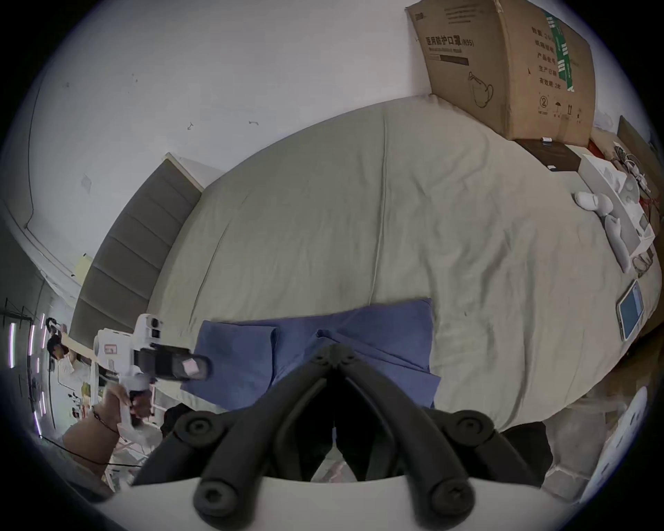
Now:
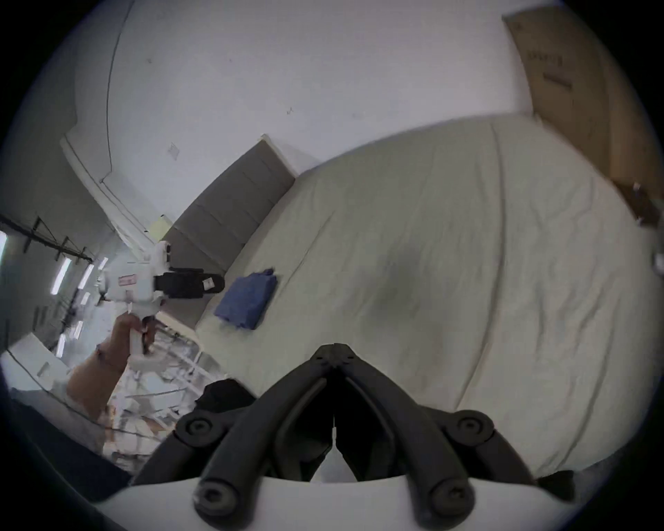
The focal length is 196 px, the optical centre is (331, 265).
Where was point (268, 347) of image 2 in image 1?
hidden
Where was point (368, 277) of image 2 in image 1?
[259, 277]
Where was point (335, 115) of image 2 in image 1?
[233, 124]
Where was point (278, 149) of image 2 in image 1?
[183, 166]
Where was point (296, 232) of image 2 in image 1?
[201, 248]
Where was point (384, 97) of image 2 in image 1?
[278, 99]
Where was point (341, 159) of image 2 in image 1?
[241, 166]
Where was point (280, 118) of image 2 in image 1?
[182, 134]
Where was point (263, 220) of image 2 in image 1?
[174, 242]
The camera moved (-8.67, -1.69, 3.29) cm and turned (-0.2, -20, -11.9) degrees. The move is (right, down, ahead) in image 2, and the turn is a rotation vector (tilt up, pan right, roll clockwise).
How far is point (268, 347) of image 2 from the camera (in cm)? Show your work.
In image 1: hidden, so can't triangulate
Estimated depth: about 42.5 cm
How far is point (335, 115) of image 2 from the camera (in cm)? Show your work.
In image 1: (233, 124)
Lens distortion: too large to triangulate
Estimated depth: about 87.3 cm
